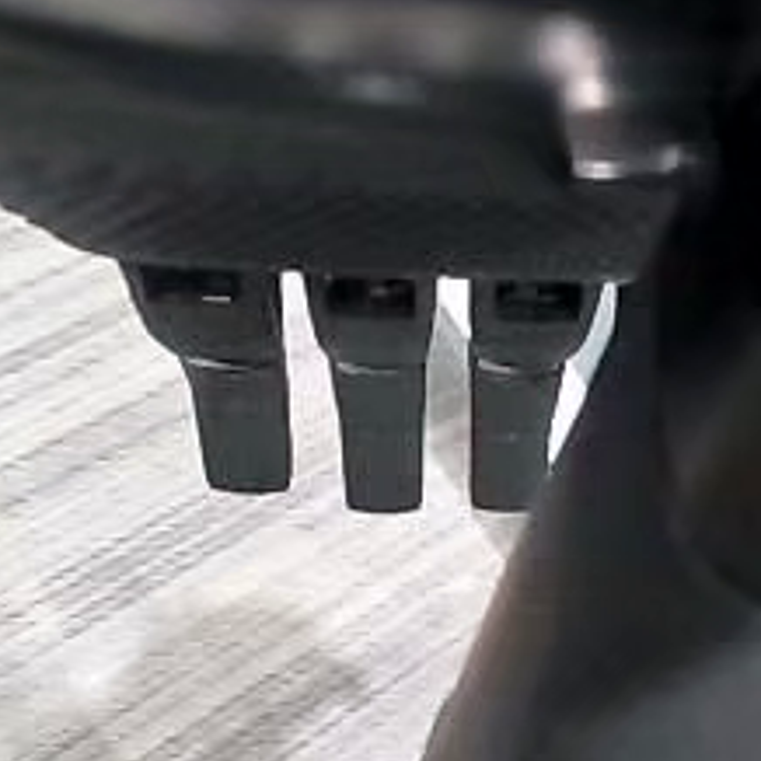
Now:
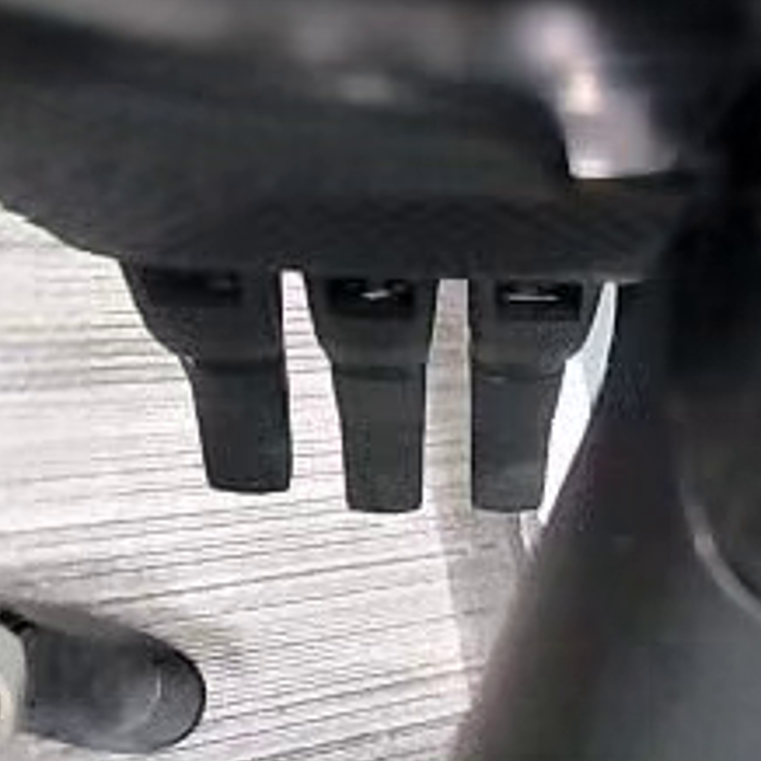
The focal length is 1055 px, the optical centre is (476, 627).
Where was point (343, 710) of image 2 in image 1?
out of view
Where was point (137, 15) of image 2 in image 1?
on the gripper
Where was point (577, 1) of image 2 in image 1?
on the gripper
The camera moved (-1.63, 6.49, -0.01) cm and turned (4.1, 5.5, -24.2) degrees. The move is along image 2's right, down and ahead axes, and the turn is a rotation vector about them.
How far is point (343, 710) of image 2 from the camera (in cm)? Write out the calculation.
Match in image 1: out of view, so can't triangulate
Estimated depth ≈ 59.9 cm
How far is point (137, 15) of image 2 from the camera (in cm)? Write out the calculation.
Match in image 1: it moves with the camera, so can't triangulate
Estimated depth ≈ 4.7 cm
